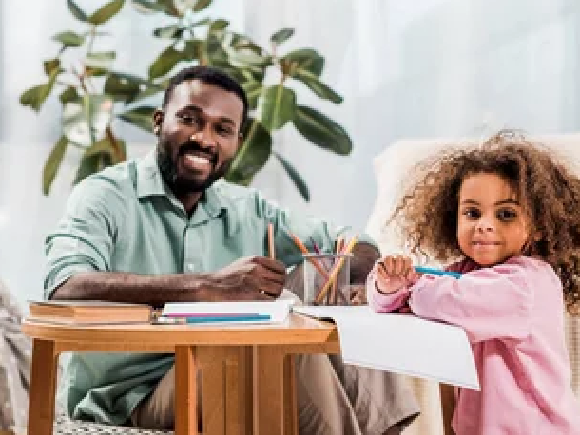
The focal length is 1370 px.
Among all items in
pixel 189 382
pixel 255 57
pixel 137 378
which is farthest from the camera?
pixel 255 57

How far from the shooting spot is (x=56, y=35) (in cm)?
384

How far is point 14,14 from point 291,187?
0.97 m

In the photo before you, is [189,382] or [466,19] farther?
[466,19]

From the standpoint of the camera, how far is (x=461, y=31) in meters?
4.19

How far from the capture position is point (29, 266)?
408cm

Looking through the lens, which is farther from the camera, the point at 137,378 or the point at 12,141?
the point at 12,141

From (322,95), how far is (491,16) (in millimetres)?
716

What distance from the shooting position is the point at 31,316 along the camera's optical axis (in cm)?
197

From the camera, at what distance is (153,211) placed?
8.50 ft

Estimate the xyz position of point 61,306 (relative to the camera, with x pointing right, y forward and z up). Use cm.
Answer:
(-31, 189, -12)

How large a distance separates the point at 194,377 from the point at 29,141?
239 cm

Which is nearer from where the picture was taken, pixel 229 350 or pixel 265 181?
pixel 229 350

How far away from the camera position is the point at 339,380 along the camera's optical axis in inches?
100

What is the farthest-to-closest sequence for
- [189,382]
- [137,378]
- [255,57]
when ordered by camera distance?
[255,57] → [137,378] → [189,382]

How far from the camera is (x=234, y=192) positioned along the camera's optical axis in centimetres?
274

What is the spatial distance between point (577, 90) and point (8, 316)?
190cm

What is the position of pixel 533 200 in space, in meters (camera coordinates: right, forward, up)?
(0.36, 2.02, 0.03)

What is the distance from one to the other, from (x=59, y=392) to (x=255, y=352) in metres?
0.73

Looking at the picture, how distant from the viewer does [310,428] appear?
251 centimetres

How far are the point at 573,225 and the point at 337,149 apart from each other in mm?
1800

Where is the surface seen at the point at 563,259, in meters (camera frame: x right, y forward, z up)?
(0.41, 2.04, -0.06)

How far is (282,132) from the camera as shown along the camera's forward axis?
4.15 m
